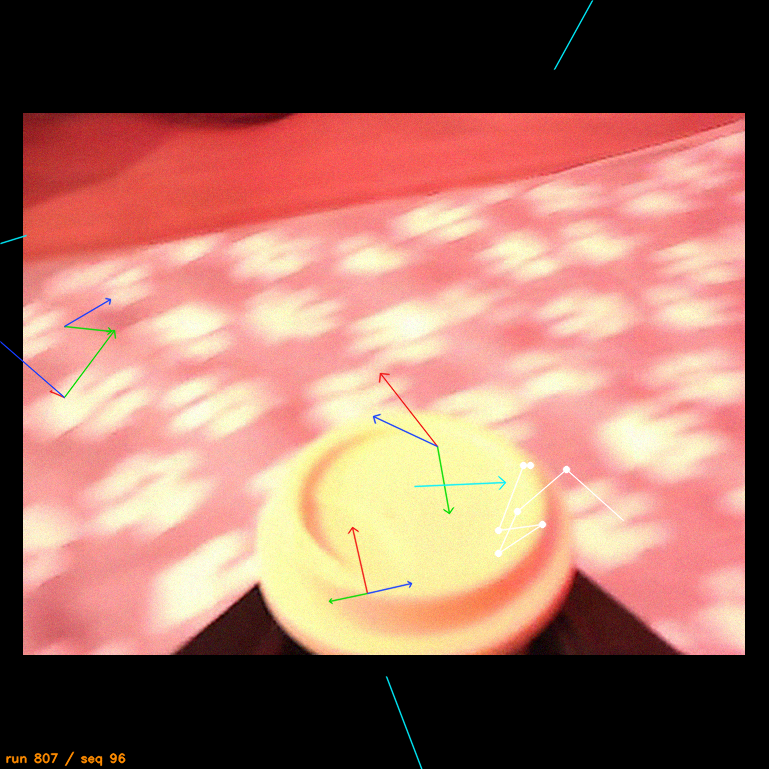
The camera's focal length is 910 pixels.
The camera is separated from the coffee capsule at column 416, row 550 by 0.097 m.
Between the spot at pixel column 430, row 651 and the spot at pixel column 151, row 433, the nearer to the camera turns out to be the spot at pixel column 430, row 651.
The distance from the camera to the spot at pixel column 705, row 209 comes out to 0.443 m.
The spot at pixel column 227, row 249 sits 0.390 m from the camera.
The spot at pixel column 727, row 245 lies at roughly 0.417 m from the camera.
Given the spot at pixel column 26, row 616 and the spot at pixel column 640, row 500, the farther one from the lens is the spot at pixel column 640, row 500.
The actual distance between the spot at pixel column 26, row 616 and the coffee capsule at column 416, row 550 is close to 0.175 m.
